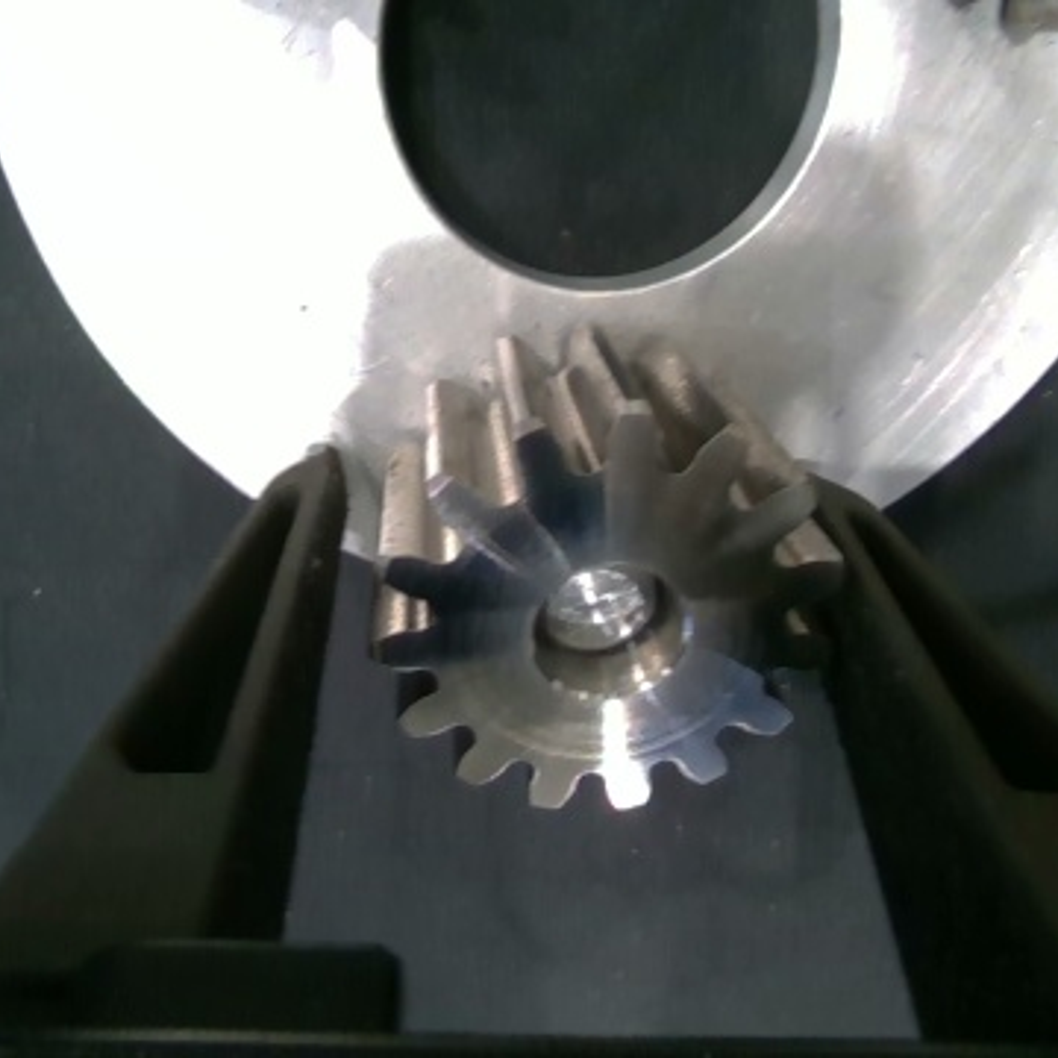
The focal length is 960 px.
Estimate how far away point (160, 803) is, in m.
0.075
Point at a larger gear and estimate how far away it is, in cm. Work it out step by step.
Pixel: (609, 559)
Opposite edges: (385, 507), (801, 645)
Size in pixels = √((801 - 385)² + (645 - 507)²) = 438 px
Actual size ≈ 4.9 cm
Depth = focal length × actual size / size in pixels = 960 × 4.9 / 438 = 10.7 cm
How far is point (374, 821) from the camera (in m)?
0.164
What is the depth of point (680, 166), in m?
0.117
